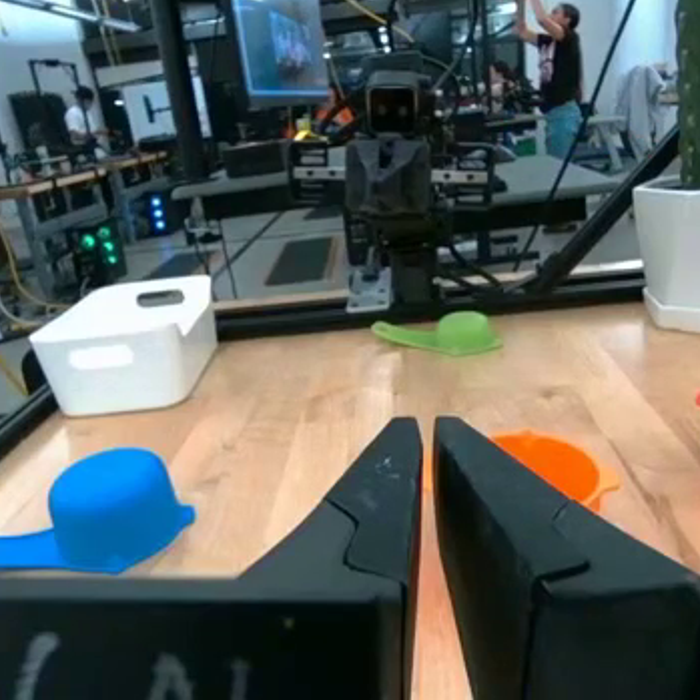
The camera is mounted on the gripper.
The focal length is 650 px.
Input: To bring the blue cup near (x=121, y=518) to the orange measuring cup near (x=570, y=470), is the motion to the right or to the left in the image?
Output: right
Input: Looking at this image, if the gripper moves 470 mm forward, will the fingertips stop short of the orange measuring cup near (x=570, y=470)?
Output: no
